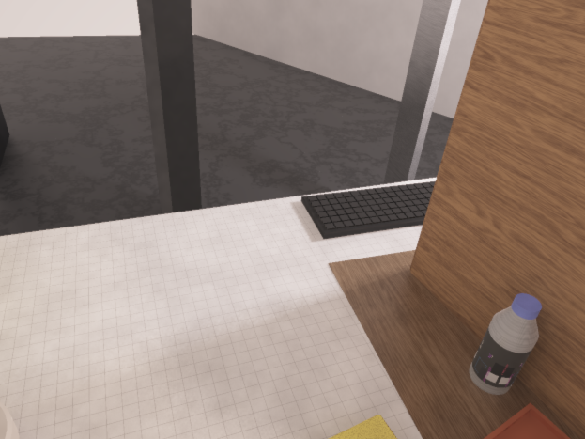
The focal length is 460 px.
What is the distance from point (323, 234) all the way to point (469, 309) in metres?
0.28

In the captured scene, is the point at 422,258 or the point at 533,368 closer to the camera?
the point at 533,368

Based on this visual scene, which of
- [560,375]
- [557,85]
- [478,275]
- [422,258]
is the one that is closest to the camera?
[557,85]

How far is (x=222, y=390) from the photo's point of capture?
1.920 ft

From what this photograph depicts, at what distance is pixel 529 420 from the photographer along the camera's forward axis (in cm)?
57.5

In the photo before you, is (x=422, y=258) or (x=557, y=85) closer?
(x=557, y=85)

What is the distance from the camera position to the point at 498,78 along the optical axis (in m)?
0.56

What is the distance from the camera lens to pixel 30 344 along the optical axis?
621 mm

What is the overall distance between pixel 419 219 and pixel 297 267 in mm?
280

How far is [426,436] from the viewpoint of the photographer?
0.55 meters

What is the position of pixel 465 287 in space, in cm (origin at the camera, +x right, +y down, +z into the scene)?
(25.7, 10.0, 68.3)

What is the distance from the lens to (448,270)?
70.7 centimetres

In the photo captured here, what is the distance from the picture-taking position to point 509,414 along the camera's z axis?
0.58m

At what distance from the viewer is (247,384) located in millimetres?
594

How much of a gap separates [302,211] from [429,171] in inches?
72.28

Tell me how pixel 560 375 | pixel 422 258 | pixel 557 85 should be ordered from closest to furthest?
1. pixel 557 85
2. pixel 560 375
3. pixel 422 258

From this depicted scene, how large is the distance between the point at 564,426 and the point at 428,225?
12.49 inches

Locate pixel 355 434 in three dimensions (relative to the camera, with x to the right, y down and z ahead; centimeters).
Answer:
(7.1, 24.2, 51.9)

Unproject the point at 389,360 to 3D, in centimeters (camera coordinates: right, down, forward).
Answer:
(13.4, 19.5, 63.9)

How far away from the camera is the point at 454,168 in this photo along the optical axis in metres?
0.65

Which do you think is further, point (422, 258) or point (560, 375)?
point (422, 258)

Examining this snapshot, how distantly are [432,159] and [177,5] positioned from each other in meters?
1.95

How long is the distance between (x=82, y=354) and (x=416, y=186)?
71.5 centimetres
